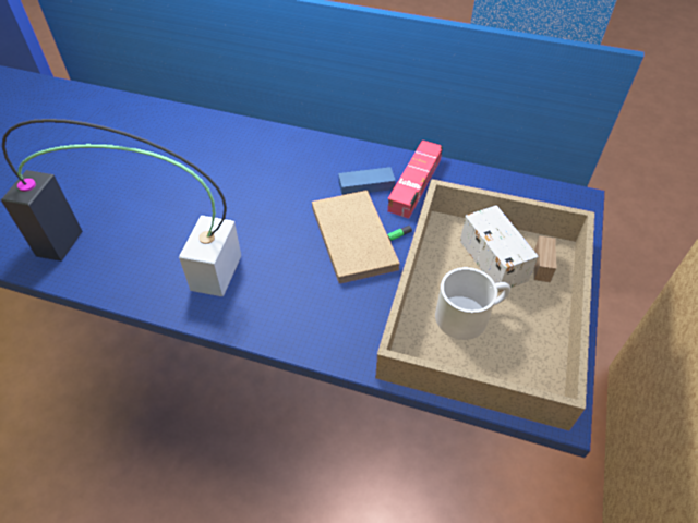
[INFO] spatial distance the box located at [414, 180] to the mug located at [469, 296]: 28.1 cm
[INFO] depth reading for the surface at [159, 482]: 144.2 cm
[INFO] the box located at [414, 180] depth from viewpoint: 116.7 cm
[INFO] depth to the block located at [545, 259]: 102.8 cm
